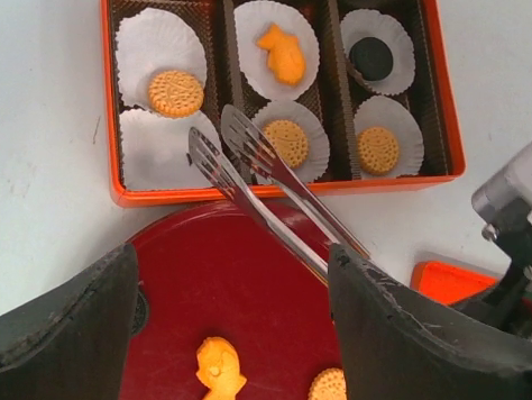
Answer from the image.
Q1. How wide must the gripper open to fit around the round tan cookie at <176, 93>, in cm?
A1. approx. 4.7 cm

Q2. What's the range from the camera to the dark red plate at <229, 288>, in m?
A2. approx. 0.420 m

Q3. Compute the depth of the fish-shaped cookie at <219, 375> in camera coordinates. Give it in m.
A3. approx. 0.391 m

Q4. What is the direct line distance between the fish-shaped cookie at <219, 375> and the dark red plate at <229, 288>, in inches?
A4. approx. 2.8 in

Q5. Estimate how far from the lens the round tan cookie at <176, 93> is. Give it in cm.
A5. approx. 41.7 cm

